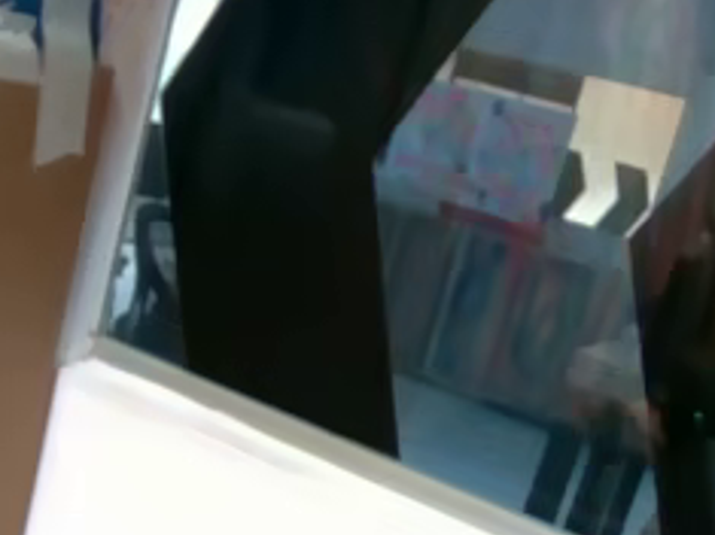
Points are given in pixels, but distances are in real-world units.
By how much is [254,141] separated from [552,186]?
0.786ft

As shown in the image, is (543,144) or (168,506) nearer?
(543,144)

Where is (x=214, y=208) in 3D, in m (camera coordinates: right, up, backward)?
(-0.114, 0.046, -0.799)

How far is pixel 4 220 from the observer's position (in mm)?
724

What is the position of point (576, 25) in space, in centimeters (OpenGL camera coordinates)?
(14.9, 16.3, -67.6)

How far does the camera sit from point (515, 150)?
695 millimetres

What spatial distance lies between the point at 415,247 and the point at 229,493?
0.24m

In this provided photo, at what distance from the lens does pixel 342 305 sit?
0.75m

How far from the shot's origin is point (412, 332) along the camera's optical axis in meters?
0.73

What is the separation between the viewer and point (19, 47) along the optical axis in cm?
69.4

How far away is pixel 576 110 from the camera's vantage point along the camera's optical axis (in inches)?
26.67

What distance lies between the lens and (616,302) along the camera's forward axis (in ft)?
2.19

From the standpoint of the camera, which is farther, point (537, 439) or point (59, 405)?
point (59, 405)

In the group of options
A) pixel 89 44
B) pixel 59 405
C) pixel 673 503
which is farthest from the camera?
pixel 59 405

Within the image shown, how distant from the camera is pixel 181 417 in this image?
781mm

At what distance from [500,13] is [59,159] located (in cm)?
34.1

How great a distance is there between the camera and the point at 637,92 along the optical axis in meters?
0.66

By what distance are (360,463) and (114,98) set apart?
1.124 ft

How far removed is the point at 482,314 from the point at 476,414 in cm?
7.3

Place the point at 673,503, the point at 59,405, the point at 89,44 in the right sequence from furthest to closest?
the point at 59,405 > the point at 89,44 > the point at 673,503

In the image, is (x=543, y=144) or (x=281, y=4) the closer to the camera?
(x=543, y=144)

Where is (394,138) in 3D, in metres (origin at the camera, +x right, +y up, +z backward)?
(0.027, 0.094, -0.734)

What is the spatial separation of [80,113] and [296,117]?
163mm
